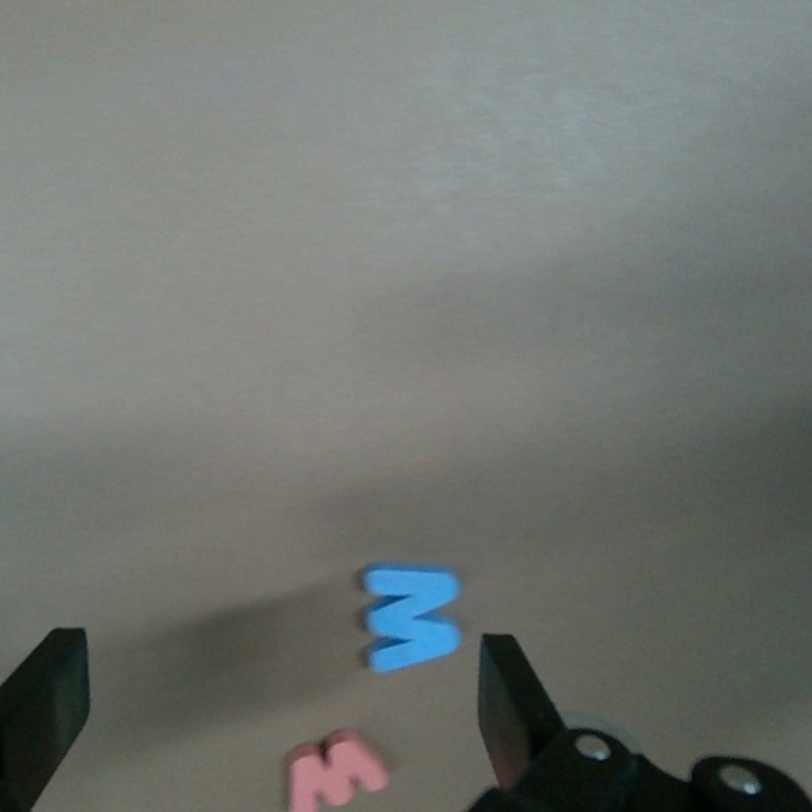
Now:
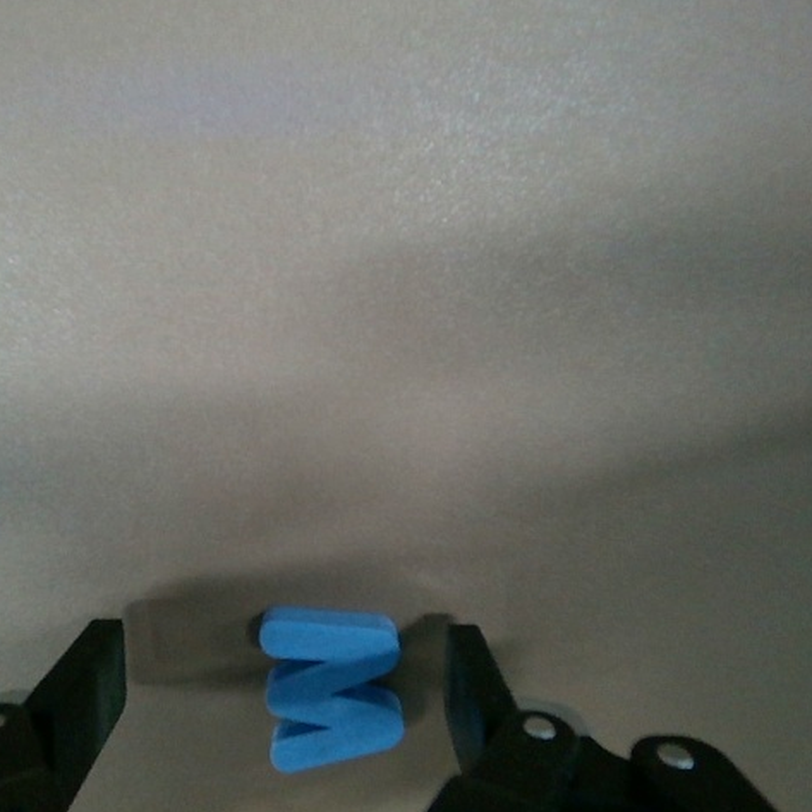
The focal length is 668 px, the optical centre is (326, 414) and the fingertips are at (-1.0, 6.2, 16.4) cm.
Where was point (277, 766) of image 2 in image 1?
[379, 666]
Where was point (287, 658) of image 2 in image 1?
[385, 594]
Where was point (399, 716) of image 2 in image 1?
[457, 632]
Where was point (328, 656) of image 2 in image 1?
[412, 592]
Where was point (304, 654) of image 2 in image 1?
[396, 591]
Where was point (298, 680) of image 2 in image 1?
[390, 609]
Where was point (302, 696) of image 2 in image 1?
[394, 620]
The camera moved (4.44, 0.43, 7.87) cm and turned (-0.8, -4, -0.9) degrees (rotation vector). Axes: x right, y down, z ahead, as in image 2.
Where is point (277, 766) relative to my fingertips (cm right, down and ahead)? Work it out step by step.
In image 1: (379, 666)
Lens distortion: small
With the camera's turn undone = (379, 666) rotated by (0.8, 4, 0.9) degrees = (422, 658)
Parallax in x = 422 - 277 = 145 px
Pixels from centre = 422 - 326 = 96 px
Depth = (focal length * move right - pixels from centre * move ahead) / parallax = (668 * 4.44 - 96 * 7.87) / 145 = (2965.92 - 755.52) / 145 = 2210.4 / 145 = 15.2 cm
Right of the camera = (x - centre x) * depth / focal length = (277 - 326) * 15.2 / 668 = -1.1 cm
Down from the camera = (y - centre y) * depth / focal length = (766 - 414) * 15.2 / 668 = 8.0 cm
Offset = (right, down, depth) - fingertips = (-1.1, 8.0, 15.2) - (-1.0, 6.2, 16.4) = (-0.1, 1.8, -1.2) cm
Is that point where the fingertips would close? maybe
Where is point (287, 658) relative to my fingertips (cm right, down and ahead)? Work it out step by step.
In image 1: (385, 594)
Lens distortion: small
With the camera's turn undone = (385, 594) rotated by (0.8, 4, 0.9) degrees = (429, 587)
Parallax in x = 429 - 287 = 142 px
Pixels from centre = 429 - 326 = 103 px
Depth = (focal length * move right - pixels from centre * move ahead) / parallax = (668 * 4.44 - 103 * 7.87) / 142 = (2965.92 - 810.61) / 142 = 2155.31 / 142 = 15.2 cm
Right of the camera = (x - centre x) * depth / focal length = (287 - 326) * 15.2 / 668 = -0.9 cm
Down from the camera = (y - centre y) * depth / focal length = (658 - 414) * 15.2 / 668 = 5.6 cm
Offset = (right, down, depth) - fingertips = (-0.9, 5.6, 15.2) - (-1.0, 6.2, 16.4) = (0.1, -0.6, -1.2) cm
Is that point where the fingertips would close? yes
